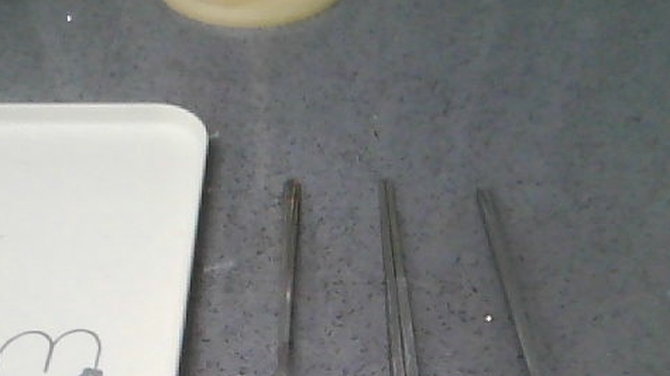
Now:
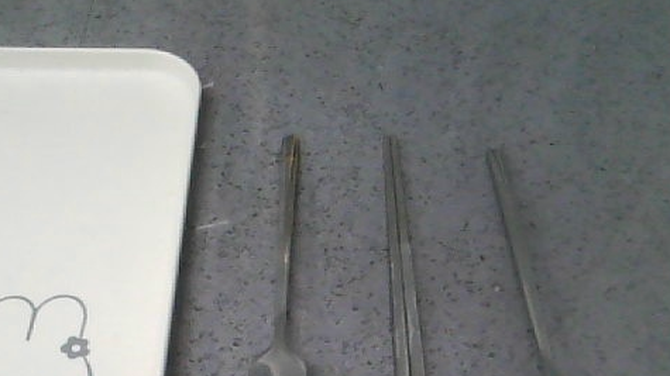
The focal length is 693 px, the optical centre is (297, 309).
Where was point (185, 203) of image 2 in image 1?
[193, 242]
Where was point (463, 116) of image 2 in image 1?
[453, 159]
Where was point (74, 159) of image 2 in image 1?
[89, 205]
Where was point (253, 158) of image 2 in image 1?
[256, 201]
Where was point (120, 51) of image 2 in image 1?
[132, 105]
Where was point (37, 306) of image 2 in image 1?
[54, 340]
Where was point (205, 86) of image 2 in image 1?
[211, 136]
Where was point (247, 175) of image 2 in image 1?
[251, 216]
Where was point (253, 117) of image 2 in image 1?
[256, 163]
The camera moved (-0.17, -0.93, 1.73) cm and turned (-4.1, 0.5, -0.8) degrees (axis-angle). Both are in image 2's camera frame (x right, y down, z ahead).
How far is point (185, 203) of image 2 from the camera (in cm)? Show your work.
Match in image 1: (193, 242)
Lens distortion: small
With the camera's turn undone = (193, 242) rotated by (4.1, -0.5, 0.8) degrees = (187, 190)
Parallax in y = 190 - 203 = -13 px
Pixels from centre = 190 - 309 = -119 px
Depth = (focal length · move down - pixels from centre · move ahead) / parallax = (693 · (-0.93) - (-119) · 1.73) / (-13) = (-644.49 - (-205.87)) / (-13) = -438.62 / (-13) = 33.7 cm
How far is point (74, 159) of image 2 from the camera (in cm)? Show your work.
Match in image 1: (89, 205)
Lens distortion: small
With the camera's turn undone = (89, 205) rotated by (4.1, -0.5, 0.8) degrees = (81, 150)
Parallax in y = 150 - 159 = -9 px, too small to triangulate
Estimated depth ≈ 35.7 cm
